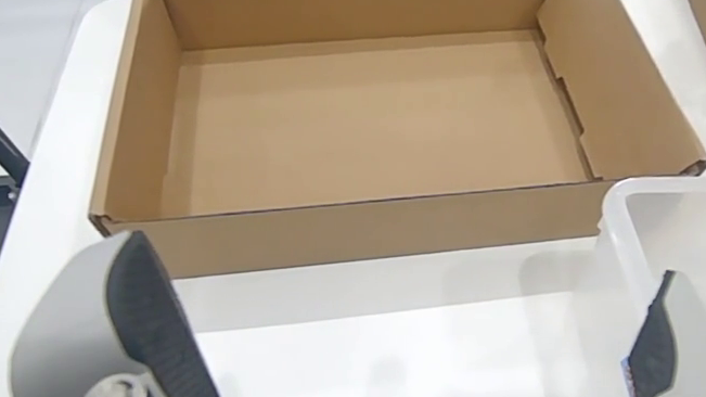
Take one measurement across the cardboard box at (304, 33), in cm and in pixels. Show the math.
Real size ≈ 31.4 cm
Edges: (124, 49), (620, 5)
Apparent size = sqrt((620 - 124)^2 + (49 - 5)^2) = 498 px
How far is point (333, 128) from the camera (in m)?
0.37
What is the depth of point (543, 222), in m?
0.31
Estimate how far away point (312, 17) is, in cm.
39.1
